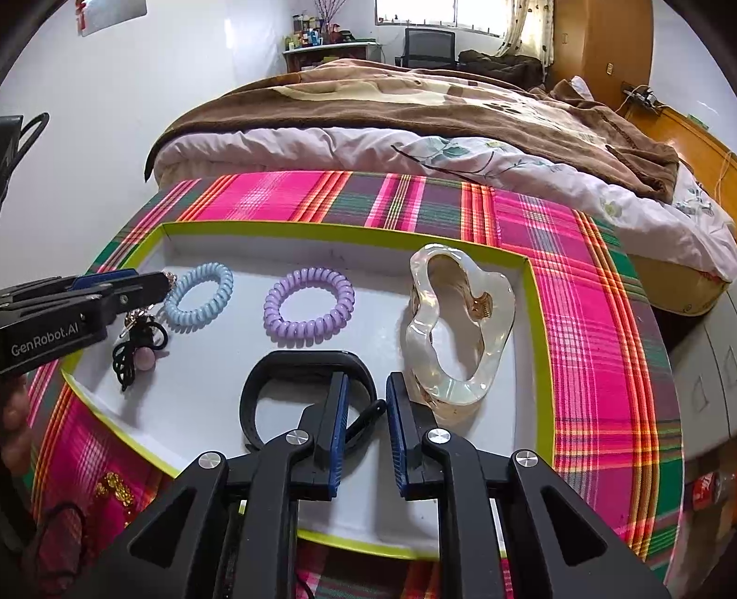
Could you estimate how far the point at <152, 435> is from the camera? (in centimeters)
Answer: around 11.5 centimeters
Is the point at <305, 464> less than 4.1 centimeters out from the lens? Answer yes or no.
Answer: no
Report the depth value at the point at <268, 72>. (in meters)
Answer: around 1.612 meters
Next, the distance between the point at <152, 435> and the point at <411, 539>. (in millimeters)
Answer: around 146 millimeters
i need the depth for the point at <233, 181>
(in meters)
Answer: around 0.294 meters
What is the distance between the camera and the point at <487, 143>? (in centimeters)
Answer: around 46.6 centimeters
